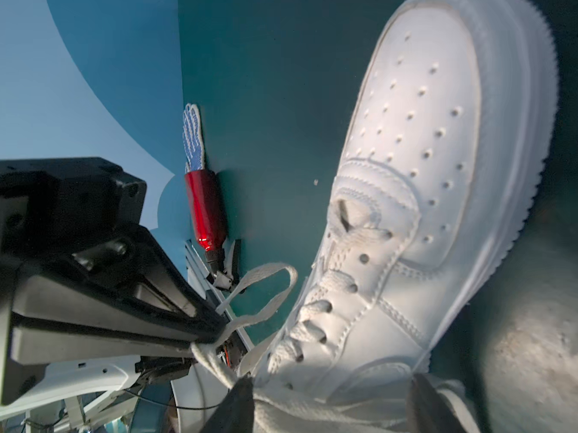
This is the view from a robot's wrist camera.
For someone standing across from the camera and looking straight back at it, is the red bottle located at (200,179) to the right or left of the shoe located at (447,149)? Right
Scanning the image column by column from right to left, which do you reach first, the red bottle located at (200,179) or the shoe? The shoe
